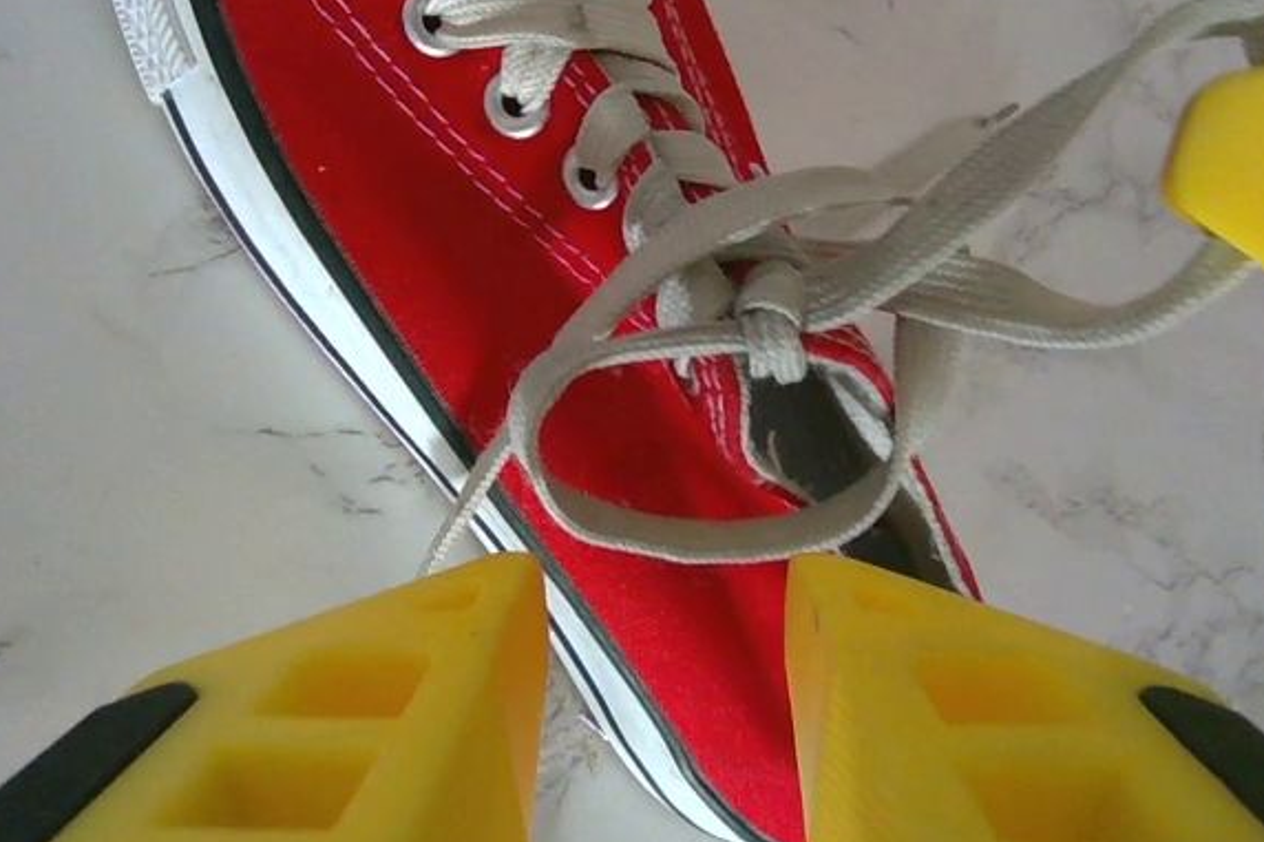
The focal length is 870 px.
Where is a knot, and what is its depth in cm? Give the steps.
Location: (772, 308)
Edges: (769, 261), (773, 378)
Span in pixels = √((773 − 769)² + (378 − 261)²) = 117 px
Actual span ≈ 1.5 cm
Depth = focal length × actual span ÷ span in pixels = 870 × 1.5 ÷ 117 = 11.2 cm
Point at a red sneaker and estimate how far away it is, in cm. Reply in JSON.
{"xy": [423, 38], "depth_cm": 12.2}
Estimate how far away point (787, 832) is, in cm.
14.8
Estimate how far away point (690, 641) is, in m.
0.135
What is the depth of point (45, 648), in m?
0.117
